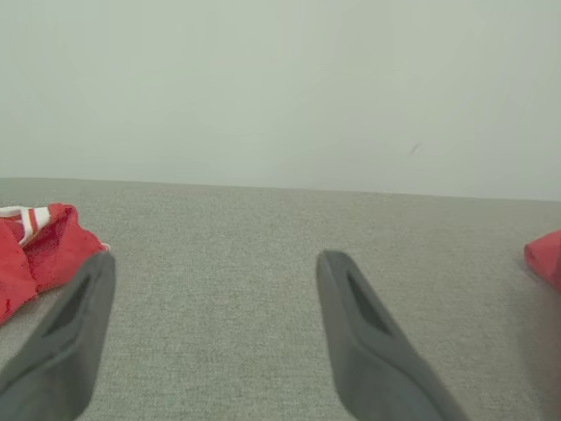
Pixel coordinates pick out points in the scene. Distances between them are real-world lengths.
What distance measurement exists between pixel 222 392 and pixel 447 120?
52.4 cm

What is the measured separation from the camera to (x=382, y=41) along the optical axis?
2.022 ft

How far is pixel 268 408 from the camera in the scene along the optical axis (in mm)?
244

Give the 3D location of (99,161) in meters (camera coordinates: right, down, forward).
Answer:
(-0.227, -0.061, 0.618)

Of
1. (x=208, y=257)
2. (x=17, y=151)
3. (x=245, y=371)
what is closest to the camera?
(x=245, y=371)

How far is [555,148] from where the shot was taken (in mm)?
713

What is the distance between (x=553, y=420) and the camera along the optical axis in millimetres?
265

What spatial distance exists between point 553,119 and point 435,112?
0.507ft

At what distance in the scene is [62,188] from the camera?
1.477 ft

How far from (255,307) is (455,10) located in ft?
1.554

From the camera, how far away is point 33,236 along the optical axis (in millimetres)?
290

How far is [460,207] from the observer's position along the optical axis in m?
0.497

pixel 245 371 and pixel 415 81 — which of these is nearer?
pixel 245 371

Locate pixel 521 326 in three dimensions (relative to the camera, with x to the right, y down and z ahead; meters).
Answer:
(0.142, 0.070, 0.324)

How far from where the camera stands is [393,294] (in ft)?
1.096

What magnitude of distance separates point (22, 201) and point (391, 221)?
0.312m

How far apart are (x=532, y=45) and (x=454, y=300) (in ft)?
1.453

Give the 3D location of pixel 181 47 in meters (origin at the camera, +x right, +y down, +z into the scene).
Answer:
(-0.114, -0.188, 0.580)

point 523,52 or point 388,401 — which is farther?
point 523,52

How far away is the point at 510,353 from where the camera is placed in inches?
11.84

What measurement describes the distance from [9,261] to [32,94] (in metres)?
0.371

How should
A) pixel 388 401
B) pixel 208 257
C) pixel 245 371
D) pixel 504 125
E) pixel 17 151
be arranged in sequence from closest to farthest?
pixel 388 401
pixel 245 371
pixel 208 257
pixel 17 151
pixel 504 125

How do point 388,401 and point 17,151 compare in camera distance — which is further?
point 17,151
